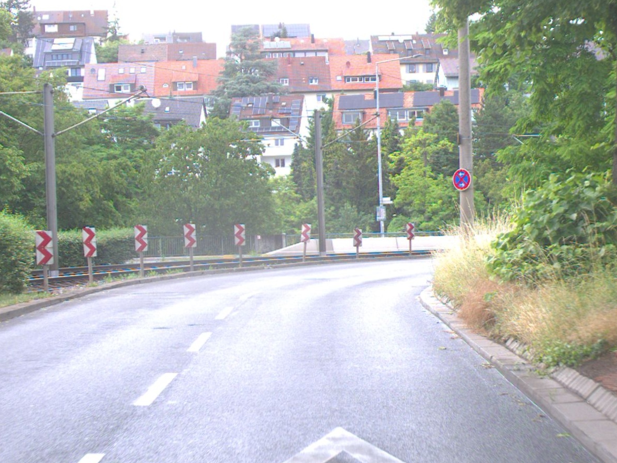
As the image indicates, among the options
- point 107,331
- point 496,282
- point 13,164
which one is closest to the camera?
point 496,282

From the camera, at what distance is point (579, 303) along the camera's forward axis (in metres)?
17.4

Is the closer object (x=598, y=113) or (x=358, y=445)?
(x=358, y=445)

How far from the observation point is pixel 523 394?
1613 centimetres

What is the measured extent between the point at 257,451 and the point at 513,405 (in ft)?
11.5

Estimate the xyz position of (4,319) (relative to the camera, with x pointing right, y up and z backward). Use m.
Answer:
(-4.41, -1.27, -26.14)

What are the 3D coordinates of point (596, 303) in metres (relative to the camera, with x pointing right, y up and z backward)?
(2.86, -0.71, -17.70)

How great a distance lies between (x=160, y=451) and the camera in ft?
39.4

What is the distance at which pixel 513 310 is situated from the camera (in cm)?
2073

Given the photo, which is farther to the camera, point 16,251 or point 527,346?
point 16,251

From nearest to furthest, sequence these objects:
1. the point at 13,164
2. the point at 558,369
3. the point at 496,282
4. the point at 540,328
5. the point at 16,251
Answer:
the point at 558,369 → the point at 540,328 → the point at 496,282 → the point at 16,251 → the point at 13,164

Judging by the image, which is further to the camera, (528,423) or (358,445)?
(528,423)

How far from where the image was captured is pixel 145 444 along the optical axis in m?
12.4

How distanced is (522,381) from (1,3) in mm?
63221

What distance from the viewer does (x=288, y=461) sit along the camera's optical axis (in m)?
11.6

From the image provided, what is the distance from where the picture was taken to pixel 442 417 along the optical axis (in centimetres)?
1428

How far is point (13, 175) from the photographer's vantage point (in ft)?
254

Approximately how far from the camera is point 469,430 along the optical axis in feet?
43.8

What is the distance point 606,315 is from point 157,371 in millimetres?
4871

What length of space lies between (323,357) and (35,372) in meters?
3.52

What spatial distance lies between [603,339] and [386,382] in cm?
259

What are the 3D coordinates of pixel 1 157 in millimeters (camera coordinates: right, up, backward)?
(-12465, 2964, -73109)

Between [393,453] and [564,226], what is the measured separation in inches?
363
